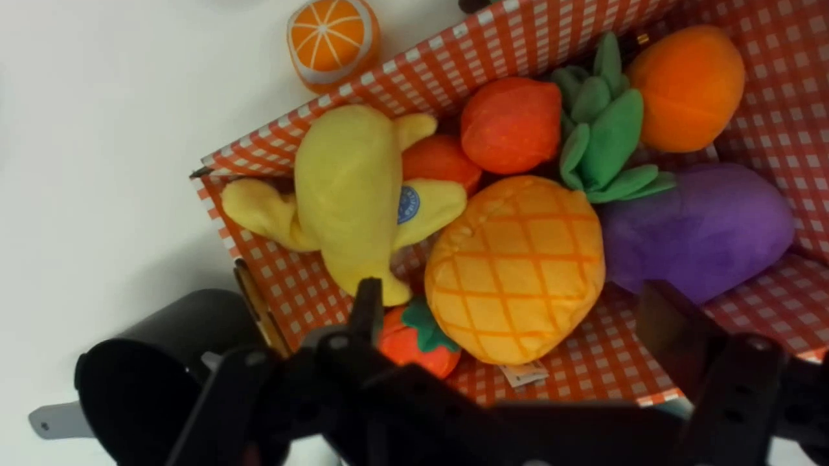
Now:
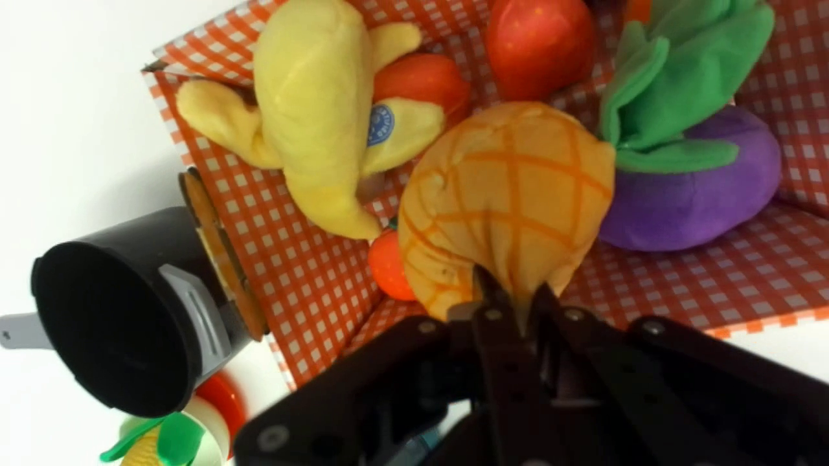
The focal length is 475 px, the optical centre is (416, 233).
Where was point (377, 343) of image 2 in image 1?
on the gripper
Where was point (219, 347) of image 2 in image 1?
hidden
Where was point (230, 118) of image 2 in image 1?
[270, 211]
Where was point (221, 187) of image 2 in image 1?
[266, 273]
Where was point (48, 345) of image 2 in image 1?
[88, 433]
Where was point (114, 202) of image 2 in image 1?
[144, 285]
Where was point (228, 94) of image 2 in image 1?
[266, 188]
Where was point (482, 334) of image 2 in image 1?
on the gripper
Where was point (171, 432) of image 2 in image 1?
out of view
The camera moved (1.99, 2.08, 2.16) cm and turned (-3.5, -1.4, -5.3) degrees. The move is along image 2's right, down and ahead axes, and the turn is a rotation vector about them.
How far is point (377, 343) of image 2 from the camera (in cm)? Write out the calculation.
In image 1: it moves with the camera, so can't triangulate
Depth by eye ≈ 11.3 cm
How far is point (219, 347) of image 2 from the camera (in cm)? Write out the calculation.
In image 1: hidden, so can't triangulate
Depth by eye ≈ 25.6 cm
